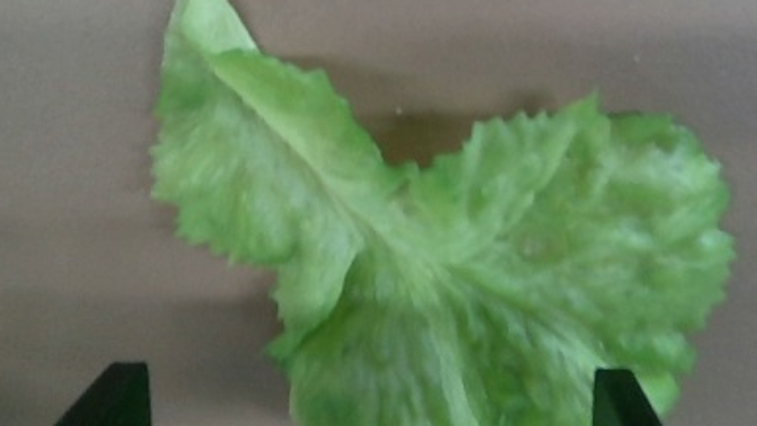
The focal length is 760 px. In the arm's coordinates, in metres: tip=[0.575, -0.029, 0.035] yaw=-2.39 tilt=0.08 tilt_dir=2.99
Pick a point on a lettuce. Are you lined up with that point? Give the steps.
Lettuce: at (454, 296)
Spot straight below the gripper: (378, 326)
Offset right in the picture ≈ 0.020 m
Offset up in the picture ≈ 0.008 m
Picture right, in the arm's axes = (cos(yaw), sin(yaw)) = (cos(-2.39), sin(-2.39)) = (-0.731, -0.683)
Picture up, in the arm's axes = (-sin(yaw), cos(yaw)) = (0.683, -0.731)
Move = offset right × picture right + offset up × picture up = 0.020 × (-0.731, -0.683) + 0.008 × (0.683, -0.731) = (-0.009, -0.020) m
New position = tip + move = (0.575, -0.029) + (-0.009, -0.020) = (0.566, -0.049) m
Length of the move = √((-0.009)² + (-0.020)²) = 0.022 m
Lined up (within 0.02 m)? 0.022 ≥ 0.02, so no
